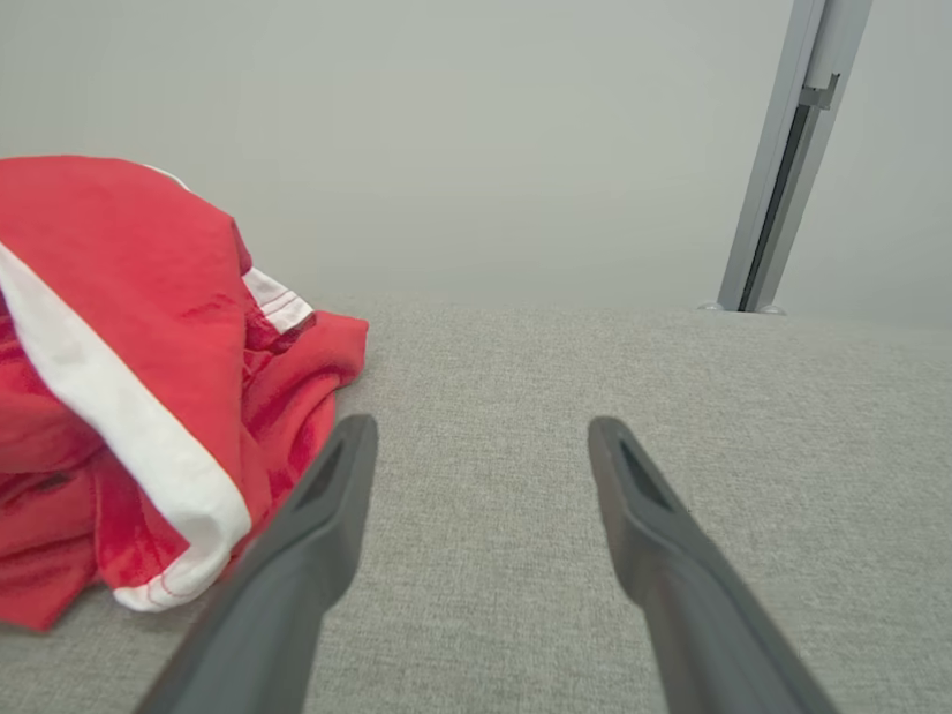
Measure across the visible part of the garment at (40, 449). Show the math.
Real size ≈ 17.0 cm
Edges: (5, 619), (100, 160)
Size in the image = √((100 - 5)² + (619 - 160)²) = 469 px
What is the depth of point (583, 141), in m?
0.63
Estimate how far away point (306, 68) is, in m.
0.61
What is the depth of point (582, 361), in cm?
33.8
